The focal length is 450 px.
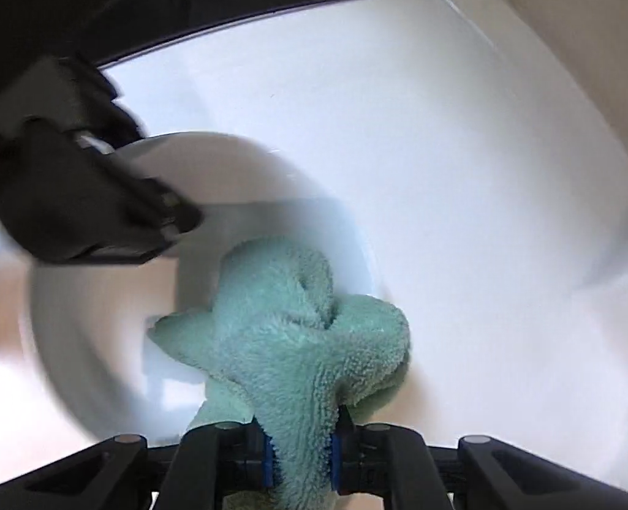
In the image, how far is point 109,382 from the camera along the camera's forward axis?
21.1 cm

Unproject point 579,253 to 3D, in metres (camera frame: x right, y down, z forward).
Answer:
(0.252, -0.007, 0.381)

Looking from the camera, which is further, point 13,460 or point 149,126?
point 149,126

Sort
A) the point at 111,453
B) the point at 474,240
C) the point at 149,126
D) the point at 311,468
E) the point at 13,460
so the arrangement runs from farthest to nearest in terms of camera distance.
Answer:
the point at 474,240 > the point at 149,126 > the point at 13,460 > the point at 311,468 > the point at 111,453

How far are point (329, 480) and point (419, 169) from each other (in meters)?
0.29

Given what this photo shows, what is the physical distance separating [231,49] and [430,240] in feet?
0.70

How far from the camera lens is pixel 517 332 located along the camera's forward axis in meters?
0.32

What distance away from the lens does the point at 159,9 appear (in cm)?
32.5

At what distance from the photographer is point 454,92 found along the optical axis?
0.40 m

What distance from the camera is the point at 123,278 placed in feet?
0.75

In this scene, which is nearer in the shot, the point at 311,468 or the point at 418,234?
the point at 311,468

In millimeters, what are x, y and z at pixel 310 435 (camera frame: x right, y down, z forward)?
(-1, 42, 101)

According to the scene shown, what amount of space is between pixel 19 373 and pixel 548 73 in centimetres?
54.4

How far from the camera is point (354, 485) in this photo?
0.298 ft

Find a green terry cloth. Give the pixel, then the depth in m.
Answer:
(298, 343), 0.111 m

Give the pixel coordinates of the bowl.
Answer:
[84,331]

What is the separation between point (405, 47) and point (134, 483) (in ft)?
1.42

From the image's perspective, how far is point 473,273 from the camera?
12.89 inches

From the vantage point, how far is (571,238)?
1.262ft
